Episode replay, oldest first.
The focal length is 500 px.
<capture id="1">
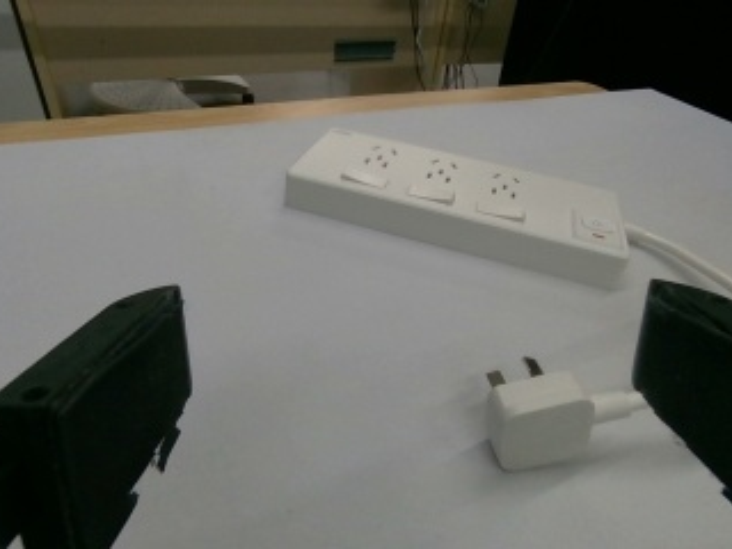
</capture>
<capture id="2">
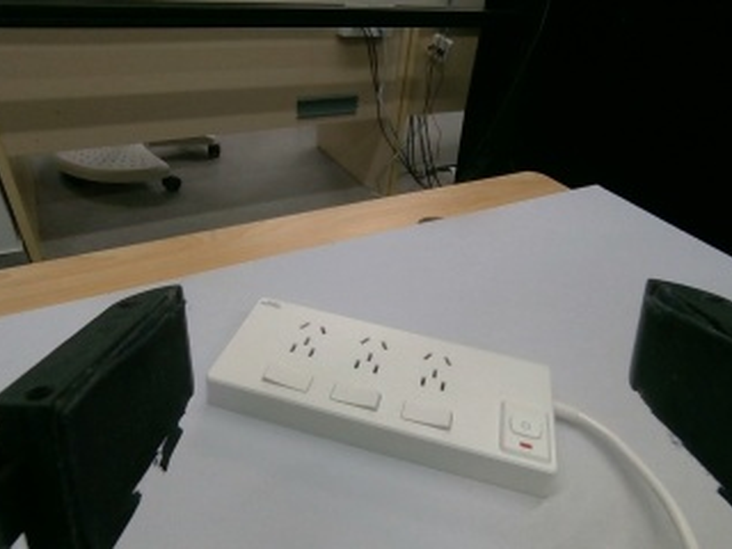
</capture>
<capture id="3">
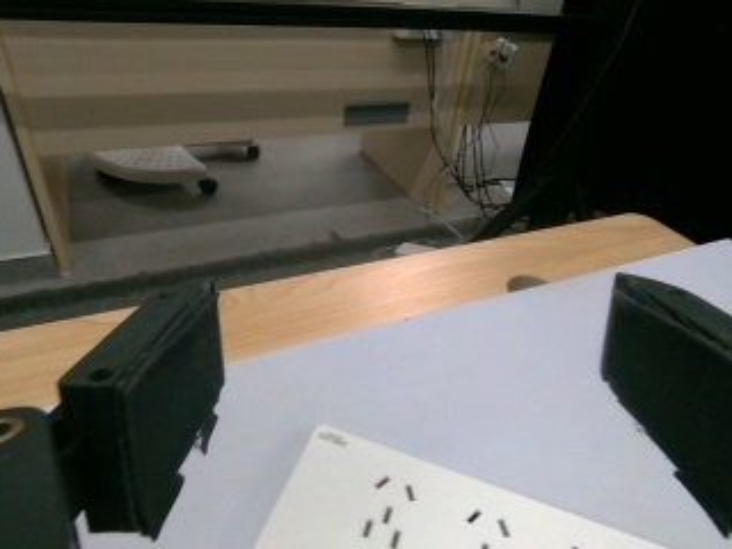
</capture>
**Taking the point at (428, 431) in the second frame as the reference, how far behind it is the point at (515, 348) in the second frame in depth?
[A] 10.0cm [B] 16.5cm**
A

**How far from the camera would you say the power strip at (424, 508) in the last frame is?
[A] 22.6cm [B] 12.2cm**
A

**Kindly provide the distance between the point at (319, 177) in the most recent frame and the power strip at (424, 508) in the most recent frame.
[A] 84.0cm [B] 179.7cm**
B

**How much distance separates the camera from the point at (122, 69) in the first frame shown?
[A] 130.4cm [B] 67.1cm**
A

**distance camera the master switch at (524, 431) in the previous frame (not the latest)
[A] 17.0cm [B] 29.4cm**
B

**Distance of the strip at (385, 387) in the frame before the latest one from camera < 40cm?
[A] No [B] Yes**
B

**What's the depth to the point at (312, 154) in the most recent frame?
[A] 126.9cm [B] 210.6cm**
B

